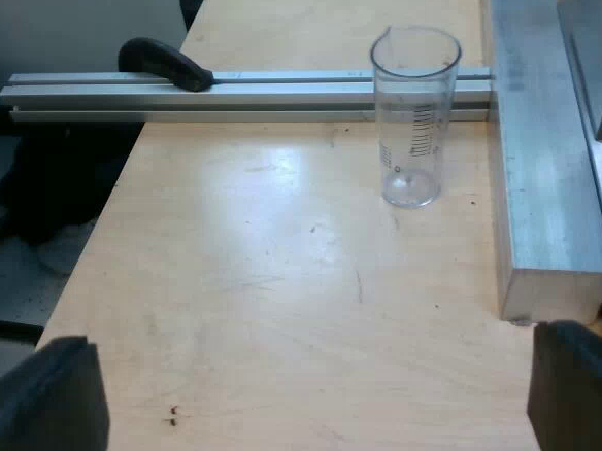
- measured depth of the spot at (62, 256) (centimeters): 142.0
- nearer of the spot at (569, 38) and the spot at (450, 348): spot at (450, 348)
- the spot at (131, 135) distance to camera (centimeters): 55.2
